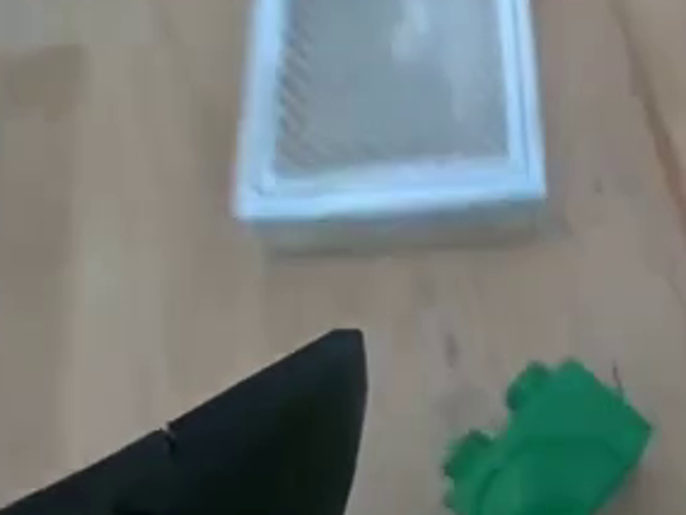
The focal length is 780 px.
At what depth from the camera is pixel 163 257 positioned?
0.637ft

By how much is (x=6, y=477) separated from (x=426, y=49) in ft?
0.417

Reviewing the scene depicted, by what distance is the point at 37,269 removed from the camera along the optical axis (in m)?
0.201

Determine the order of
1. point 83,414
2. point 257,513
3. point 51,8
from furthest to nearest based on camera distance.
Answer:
point 51,8, point 83,414, point 257,513

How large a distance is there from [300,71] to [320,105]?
0.011m

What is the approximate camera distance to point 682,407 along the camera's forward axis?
15.1 cm

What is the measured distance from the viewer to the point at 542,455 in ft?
0.416

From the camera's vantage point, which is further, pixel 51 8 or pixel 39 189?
pixel 51 8

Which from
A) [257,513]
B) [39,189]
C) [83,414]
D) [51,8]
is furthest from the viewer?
[51,8]

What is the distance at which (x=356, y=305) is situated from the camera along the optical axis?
0.582 feet

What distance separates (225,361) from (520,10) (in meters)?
0.102

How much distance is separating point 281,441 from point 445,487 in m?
0.084

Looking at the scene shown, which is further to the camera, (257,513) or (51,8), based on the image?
(51,8)

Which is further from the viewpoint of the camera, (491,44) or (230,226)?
(230,226)

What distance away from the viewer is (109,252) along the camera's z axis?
0.198m

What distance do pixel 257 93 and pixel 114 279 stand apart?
0.054 metres

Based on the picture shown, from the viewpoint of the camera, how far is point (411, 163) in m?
0.166

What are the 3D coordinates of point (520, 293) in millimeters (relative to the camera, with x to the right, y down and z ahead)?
(39, 8, 169)

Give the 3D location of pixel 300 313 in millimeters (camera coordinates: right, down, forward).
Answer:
(-8, 12, 180)

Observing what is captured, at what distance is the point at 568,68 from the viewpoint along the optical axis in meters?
0.187

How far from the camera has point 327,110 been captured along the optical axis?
0.176 metres

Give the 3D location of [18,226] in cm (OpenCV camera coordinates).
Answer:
(-7.5, -0.8, 20.7)
